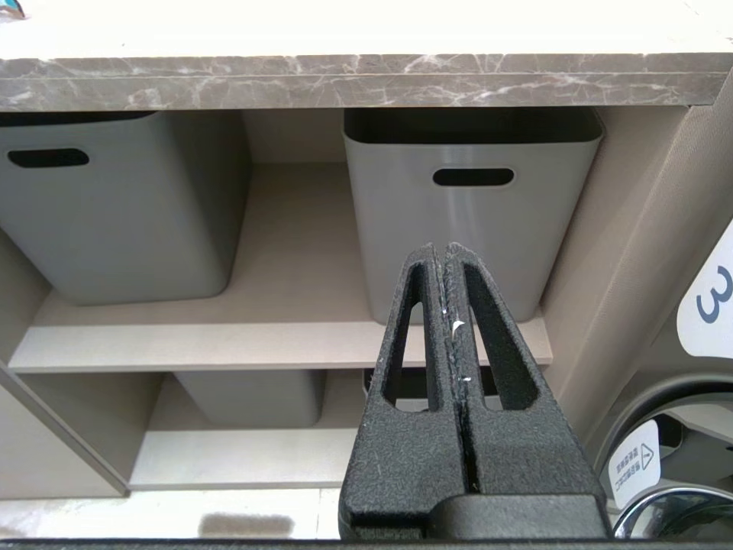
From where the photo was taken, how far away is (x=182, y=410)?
1.073 metres

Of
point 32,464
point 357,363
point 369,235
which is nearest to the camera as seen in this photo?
point 369,235

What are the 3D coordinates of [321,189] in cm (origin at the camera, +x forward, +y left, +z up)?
(90.4, 7.9, 15.4)

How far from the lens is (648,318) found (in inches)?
18.74

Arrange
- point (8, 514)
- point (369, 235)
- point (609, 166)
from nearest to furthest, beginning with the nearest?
point (609, 166) → point (369, 235) → point (8, 514)

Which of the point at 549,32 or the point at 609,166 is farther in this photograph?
the point at 609,166

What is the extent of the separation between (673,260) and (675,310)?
85mm

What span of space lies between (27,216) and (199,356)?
10.10 inches

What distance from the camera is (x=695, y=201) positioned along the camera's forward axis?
383 millimetres

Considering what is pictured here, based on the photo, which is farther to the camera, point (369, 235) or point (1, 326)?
point (1, 326)

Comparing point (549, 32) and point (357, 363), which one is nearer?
point (549, 32)

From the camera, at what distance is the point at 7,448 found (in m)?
0.825

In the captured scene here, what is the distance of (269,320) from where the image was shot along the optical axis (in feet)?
2.352

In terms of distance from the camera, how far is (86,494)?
97.8 cm

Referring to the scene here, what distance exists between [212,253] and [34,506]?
70.3cm

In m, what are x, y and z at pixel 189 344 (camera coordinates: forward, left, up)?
(0.696, 0.239, -0.094)

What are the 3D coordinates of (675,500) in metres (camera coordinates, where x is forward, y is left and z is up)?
(0.375, -0.241, -0.177)

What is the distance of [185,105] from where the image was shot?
0.343m

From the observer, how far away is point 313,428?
103.1 centimetres

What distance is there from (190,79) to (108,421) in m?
0.771

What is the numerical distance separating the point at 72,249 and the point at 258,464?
55.0 centimetres

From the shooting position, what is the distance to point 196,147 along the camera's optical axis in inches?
24.81

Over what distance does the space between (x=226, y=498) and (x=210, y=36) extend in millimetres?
893
